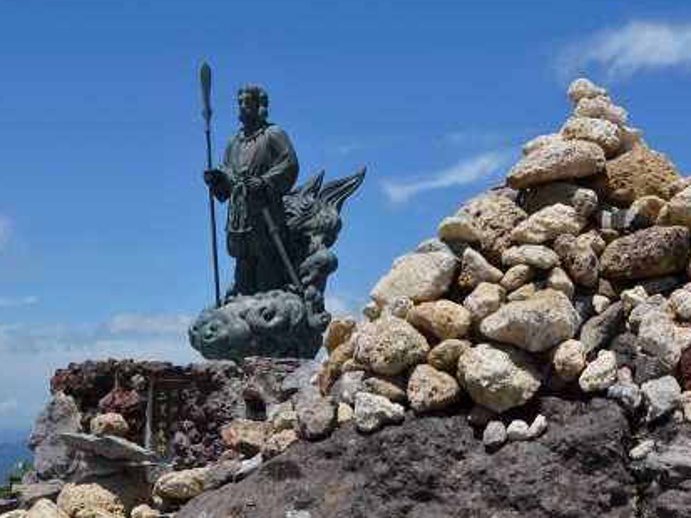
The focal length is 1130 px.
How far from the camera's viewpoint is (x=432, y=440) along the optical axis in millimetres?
4067

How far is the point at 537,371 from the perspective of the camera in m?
4.13

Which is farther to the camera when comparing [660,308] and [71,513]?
[71,513]

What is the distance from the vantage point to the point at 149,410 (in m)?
8.91

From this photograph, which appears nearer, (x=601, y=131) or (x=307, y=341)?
(x=601, y=131)

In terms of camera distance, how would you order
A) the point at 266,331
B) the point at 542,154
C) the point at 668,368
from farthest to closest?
the point at 266,331
the point at 542,154
the point at 668,368

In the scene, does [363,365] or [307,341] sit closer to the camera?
[363,365]

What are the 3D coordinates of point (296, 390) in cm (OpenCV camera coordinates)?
(-27, 72, 621)

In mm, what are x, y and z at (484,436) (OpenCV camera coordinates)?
(497, 637, 4009)

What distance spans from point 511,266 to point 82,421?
5386mm

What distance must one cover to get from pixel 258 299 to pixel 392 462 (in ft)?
30.4

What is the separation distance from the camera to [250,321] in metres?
13.0

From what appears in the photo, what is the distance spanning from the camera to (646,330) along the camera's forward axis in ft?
13.7

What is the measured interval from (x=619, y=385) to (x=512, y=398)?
39 centimetres

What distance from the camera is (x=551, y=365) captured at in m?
4.16

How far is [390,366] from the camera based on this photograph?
4315mm

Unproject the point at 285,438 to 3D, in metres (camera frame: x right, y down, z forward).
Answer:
(-0.24, 0.73, 4.56)

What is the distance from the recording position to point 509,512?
3.80 meters

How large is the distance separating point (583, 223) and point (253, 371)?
447cm

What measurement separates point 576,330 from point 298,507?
1252 millimetres

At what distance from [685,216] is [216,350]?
29.2ft

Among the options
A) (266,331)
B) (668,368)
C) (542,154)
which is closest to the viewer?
(668,368)

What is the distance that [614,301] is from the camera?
4.54 m
